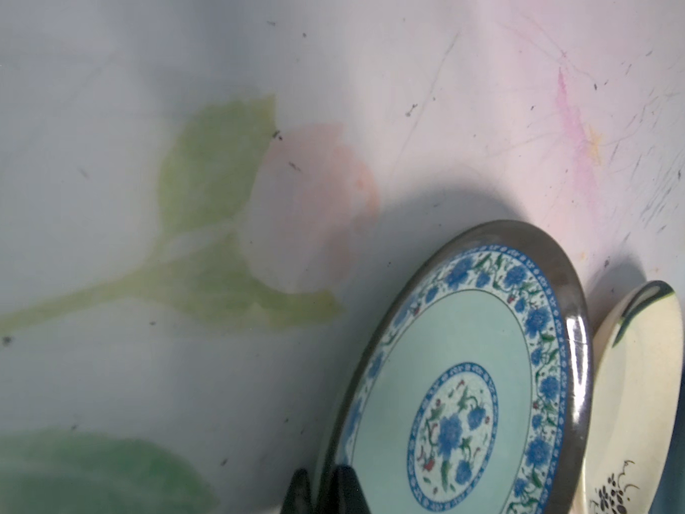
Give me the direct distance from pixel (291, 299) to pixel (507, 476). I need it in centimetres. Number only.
13.8
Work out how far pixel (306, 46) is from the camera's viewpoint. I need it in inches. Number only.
3.5
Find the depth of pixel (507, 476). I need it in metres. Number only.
0.153
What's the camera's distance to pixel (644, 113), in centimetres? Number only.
23.1
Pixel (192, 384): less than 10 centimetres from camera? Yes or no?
yes
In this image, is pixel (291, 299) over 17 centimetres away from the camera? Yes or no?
no
